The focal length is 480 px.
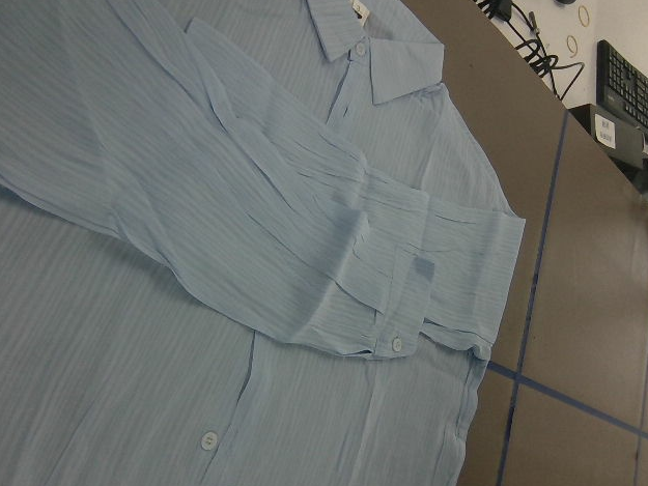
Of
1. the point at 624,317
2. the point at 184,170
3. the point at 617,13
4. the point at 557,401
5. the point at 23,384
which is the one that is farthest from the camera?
the point at 617,13

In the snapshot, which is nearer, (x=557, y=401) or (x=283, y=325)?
(x=283, y=325)

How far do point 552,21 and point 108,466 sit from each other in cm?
101.1

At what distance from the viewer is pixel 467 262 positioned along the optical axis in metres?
0.54

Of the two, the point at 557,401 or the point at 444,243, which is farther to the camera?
the point at 557,401

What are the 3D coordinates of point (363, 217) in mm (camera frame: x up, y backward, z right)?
(24, -450, 37)

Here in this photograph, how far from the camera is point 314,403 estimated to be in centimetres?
40.9

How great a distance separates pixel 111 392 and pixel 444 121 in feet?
1.38

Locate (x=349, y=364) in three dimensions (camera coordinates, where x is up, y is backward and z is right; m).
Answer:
(-0.110, -0.436, 0.023)

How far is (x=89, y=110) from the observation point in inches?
12.34

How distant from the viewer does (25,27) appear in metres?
0.29

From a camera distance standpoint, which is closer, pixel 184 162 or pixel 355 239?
pixel 184 162

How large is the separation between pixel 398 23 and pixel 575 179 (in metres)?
0.40

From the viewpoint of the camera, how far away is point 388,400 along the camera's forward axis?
18.16 inches

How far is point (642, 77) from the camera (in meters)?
1.14

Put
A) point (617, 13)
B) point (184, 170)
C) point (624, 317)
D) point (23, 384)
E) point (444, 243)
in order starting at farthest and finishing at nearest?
point (617, 13) → point (624, 317) → point (444, 243) → point (184, 170) → point (23, 384)

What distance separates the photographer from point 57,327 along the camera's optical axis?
29.6 centimetres

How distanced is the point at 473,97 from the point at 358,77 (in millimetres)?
184

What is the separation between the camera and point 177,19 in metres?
0.35

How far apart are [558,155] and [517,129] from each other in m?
0.11

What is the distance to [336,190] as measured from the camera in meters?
0.43

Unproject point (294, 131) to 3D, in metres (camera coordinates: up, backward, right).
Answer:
(0.095, -0.411, -0.025)

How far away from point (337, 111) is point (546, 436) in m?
0.51
